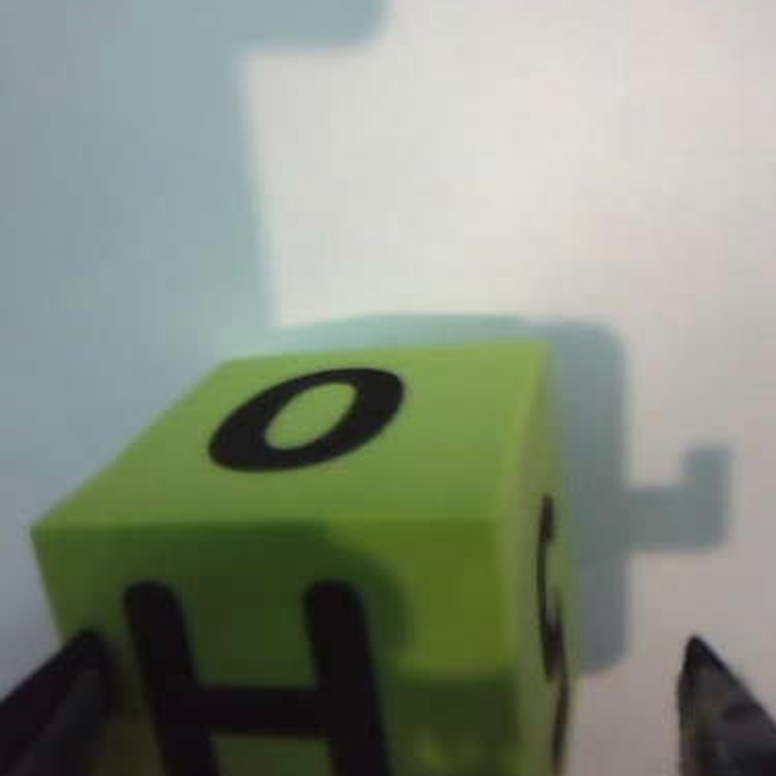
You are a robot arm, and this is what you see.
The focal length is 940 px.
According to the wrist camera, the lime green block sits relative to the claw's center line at 1 cm up.
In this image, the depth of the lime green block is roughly 9 cm.
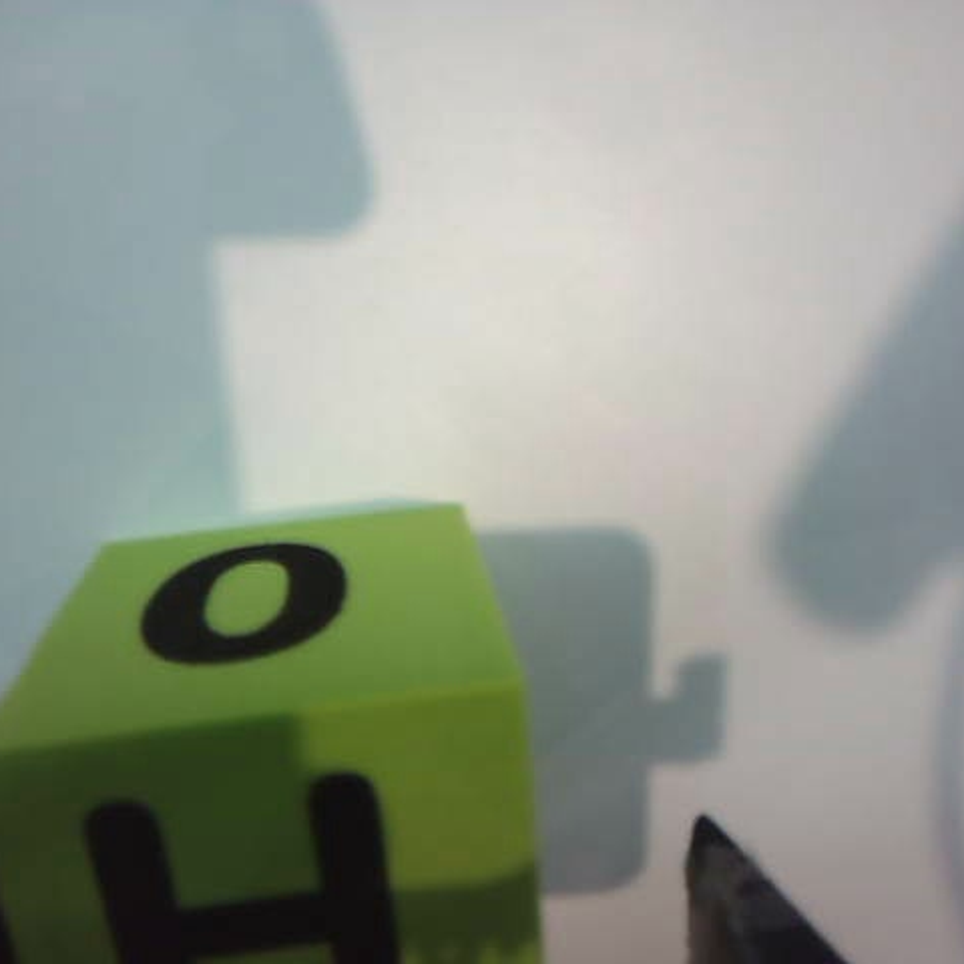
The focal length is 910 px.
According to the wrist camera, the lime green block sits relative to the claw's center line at 2 cm up.
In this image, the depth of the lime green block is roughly 8 cm.
